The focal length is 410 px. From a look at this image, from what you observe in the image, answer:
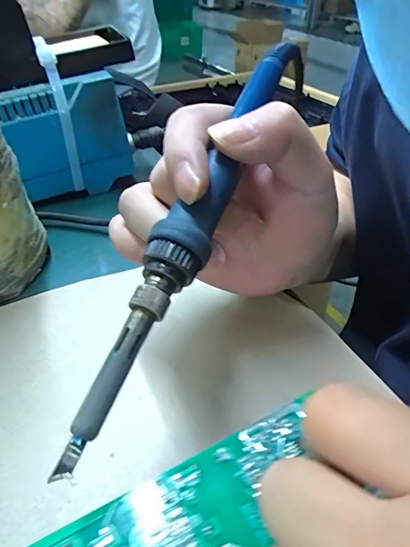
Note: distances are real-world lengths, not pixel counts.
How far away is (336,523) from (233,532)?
51 millimetres

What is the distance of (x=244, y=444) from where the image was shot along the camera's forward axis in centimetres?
14.7

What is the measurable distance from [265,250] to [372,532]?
0.452 ft

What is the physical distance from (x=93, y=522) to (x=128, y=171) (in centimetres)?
28.5

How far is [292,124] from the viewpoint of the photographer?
0.16 metres

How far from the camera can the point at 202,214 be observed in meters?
0.15

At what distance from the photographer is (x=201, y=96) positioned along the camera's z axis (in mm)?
996

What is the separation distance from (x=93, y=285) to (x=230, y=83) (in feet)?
3.09

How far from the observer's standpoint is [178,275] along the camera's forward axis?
0.14m

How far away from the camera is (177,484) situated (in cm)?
13.7

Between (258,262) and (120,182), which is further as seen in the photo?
(120,182)

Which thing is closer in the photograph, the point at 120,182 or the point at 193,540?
the point at 193,540

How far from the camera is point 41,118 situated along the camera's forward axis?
30.0 cm

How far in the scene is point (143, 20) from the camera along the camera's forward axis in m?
1.11

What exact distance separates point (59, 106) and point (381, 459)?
30.5 cm

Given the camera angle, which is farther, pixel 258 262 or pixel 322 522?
pixel 258 262

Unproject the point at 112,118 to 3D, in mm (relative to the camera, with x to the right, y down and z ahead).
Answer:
(-73, -122, 327)

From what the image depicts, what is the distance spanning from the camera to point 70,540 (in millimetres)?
124

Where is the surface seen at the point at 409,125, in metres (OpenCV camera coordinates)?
(0.047, -0.034, 0.096)

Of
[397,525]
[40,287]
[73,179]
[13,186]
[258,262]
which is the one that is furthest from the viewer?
[73,179]

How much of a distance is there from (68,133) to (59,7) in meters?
0.78

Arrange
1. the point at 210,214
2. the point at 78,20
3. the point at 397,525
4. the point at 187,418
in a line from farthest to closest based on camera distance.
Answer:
the point at 78,20 → the point at 187,418 → the point at 210,214 → the point at 397,525

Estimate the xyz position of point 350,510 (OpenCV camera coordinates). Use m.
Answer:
(0.031, 0.050, 0.088)
